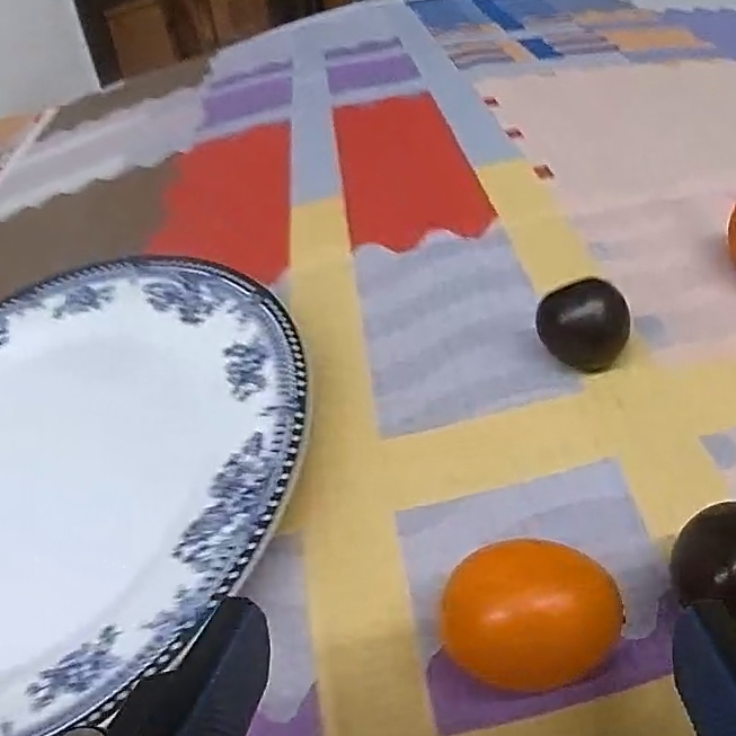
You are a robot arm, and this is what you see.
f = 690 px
### To put the small orange at [530, 617] where the blue-rimmed white plate at [51, 498] is, should it go right or left in the photo?
left

### Within the camera frame, is the small orange at [530, 617] situated up or down from the blue-rimmed white plate at [51, 498]?
down

### Does the width of the small orange at [530, 617] exceed 0.02 m? Answer yes or no.
Yes

### If the small orange at [530, 617] were pushed to the blue-rimmed white plate at [51, 498], would it move closer to the viewer or farther from the viewer?
farther

